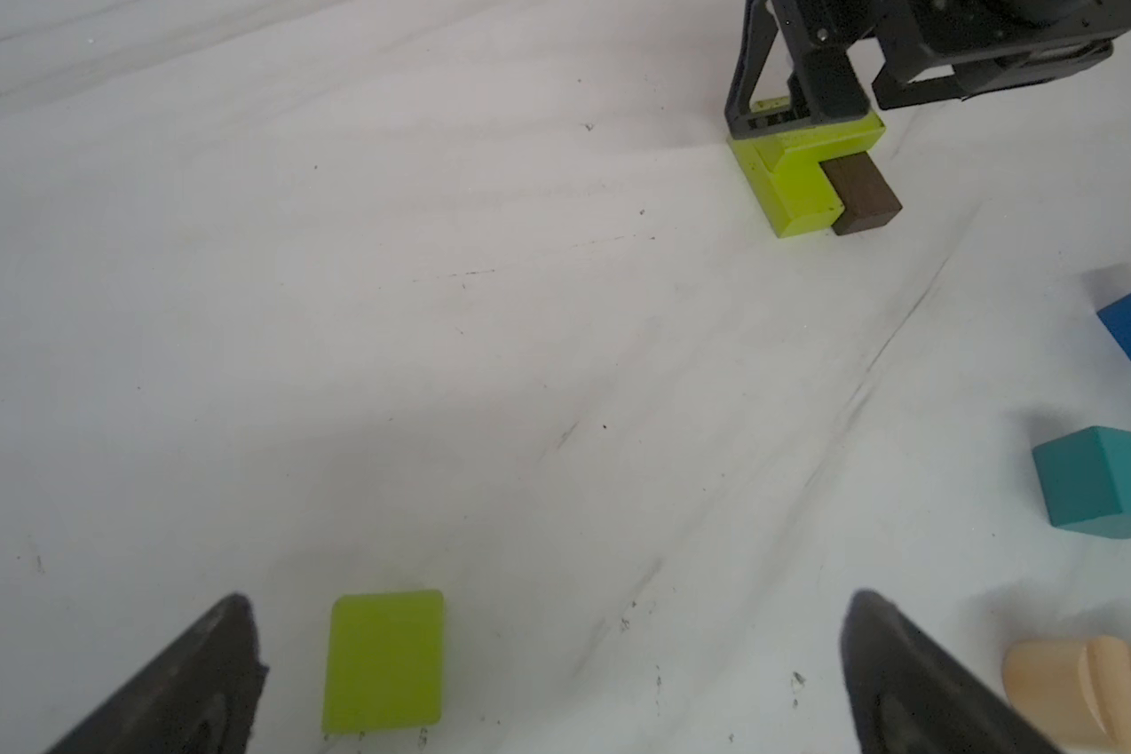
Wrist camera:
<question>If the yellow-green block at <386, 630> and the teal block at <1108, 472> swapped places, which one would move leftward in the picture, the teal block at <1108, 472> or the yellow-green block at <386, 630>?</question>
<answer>the teal block</answer>
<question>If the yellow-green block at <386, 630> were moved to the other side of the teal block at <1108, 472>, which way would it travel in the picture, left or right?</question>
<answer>right</answer>
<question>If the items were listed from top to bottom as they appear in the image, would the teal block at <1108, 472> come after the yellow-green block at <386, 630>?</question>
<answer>no</answer>
